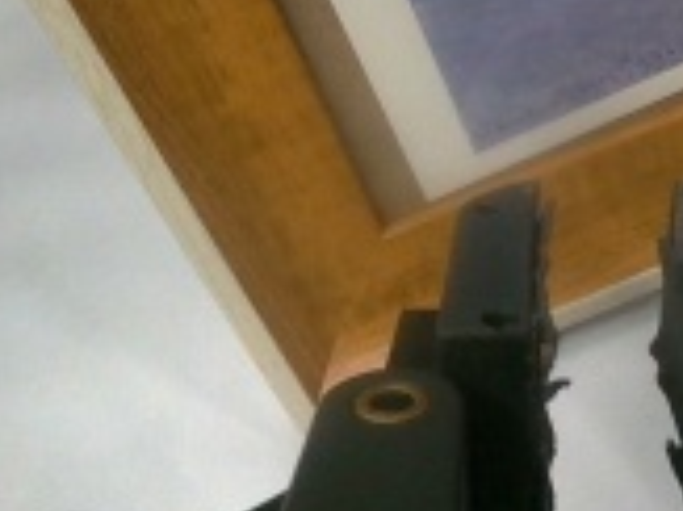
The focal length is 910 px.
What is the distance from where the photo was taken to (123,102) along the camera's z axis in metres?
0.098

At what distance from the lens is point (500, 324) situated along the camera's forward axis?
77mm

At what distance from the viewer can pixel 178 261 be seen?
207mm

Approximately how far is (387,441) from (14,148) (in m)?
0.199

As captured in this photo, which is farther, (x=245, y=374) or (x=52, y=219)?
(x=52, y=219)

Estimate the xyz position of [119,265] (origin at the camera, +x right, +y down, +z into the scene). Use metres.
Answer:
(-0.047, 0.002, 0.211)

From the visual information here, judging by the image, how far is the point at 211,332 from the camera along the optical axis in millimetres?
193

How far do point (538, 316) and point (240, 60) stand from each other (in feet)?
0.146

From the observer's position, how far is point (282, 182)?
113mm

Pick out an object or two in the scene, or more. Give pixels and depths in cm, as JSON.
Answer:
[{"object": "orange-brown rail", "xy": [152, 35], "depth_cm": 10.2}]

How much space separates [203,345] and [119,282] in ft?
0.093

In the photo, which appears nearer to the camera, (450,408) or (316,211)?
(450,408)

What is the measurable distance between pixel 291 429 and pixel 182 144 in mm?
86

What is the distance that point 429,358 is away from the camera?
0.083 meters

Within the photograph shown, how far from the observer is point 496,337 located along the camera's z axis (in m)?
0.074

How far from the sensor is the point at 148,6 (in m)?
0.103

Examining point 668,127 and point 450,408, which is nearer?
point 450,408

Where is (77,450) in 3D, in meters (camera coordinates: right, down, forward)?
(-0.049, 0.037, 0.189)
